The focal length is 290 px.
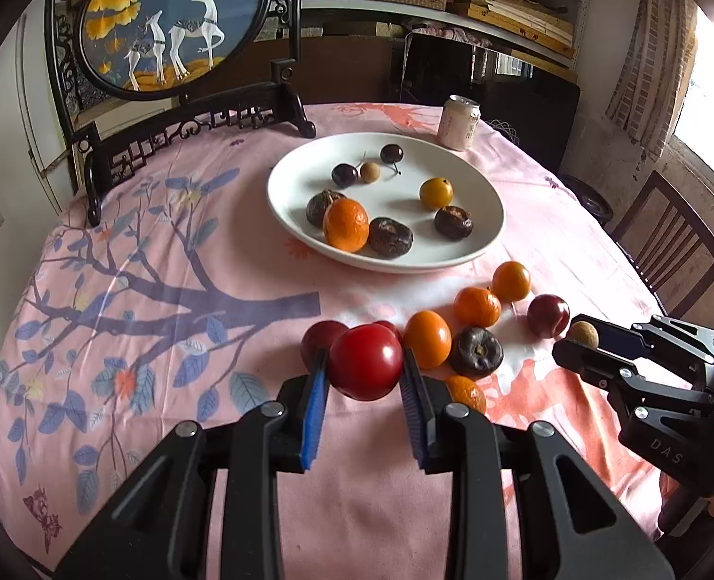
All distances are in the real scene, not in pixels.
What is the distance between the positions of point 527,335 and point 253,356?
0.745 feet

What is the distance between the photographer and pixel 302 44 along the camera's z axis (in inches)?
30.72

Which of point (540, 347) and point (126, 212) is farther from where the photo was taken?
point (126, 212)

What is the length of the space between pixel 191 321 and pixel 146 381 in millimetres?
63

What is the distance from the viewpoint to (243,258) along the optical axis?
0.250 meters

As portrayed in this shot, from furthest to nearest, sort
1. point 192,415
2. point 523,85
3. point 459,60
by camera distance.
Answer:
1. point 523,85
2. point 459,60
3. point 192,415

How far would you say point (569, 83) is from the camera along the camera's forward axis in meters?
0.834

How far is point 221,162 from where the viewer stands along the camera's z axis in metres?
0.364

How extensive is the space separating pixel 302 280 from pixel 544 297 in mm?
208

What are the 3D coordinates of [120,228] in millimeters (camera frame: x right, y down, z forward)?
(-307, -76, 275)

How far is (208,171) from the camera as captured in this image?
34.3cm

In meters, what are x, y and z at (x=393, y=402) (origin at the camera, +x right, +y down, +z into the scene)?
(0.024, 0.076, 0.184)

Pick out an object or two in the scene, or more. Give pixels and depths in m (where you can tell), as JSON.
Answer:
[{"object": "brown fruit", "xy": [583, 334], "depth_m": 0.131}, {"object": "pink drink can", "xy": [458, 122], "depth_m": 0.398}, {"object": "wooden chair", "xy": [669, 247]}, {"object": "white plate", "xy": [486, 204], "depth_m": 0.298}, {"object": "red tomato-like fruit", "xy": [366, 362], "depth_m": 0.104}, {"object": "dark fruit", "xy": [476, 351], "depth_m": 0.190}]

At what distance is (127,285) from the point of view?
225mm

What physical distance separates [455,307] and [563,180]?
56.09 inches

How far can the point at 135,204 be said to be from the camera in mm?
301

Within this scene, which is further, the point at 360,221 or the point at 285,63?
the point at 285,63

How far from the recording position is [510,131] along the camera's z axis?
1063 mm
